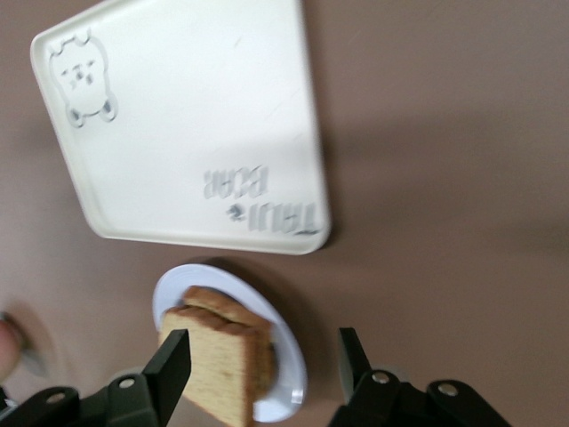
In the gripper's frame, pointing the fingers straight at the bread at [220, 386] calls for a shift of 5.9cm left and 14.7cm down.
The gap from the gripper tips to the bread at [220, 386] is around 24.6cm.
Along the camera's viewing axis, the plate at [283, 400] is 38.8cm out.
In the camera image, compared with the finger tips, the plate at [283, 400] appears lower.
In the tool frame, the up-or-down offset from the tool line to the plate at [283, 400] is 17.6cm down.
